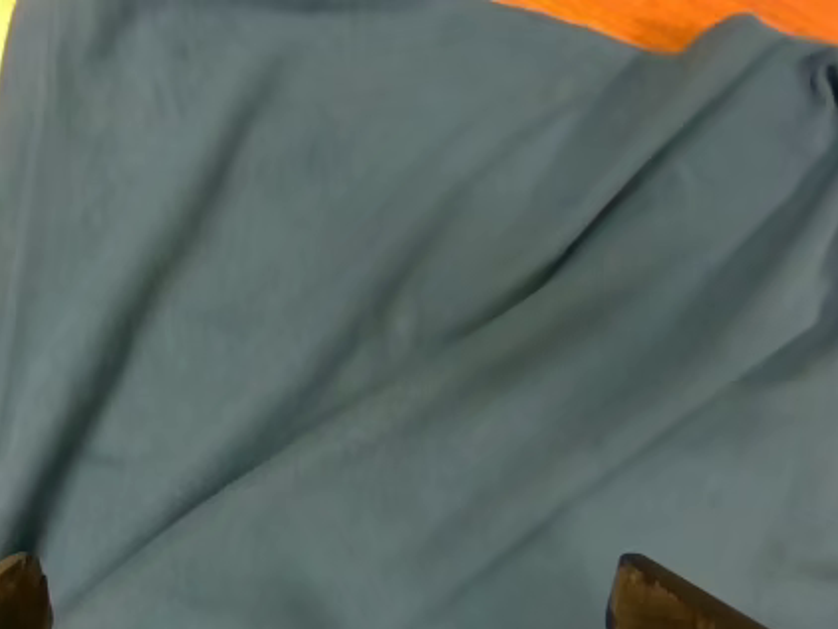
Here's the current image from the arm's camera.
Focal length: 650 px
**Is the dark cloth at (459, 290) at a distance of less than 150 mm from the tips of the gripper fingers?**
No

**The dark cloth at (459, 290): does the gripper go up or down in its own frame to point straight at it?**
Down

